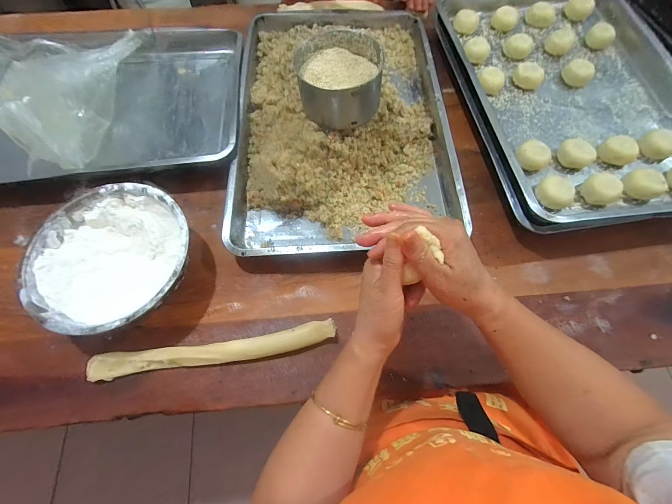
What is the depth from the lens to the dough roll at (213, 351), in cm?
43.8
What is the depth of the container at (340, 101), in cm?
49.5
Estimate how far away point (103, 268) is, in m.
0.42
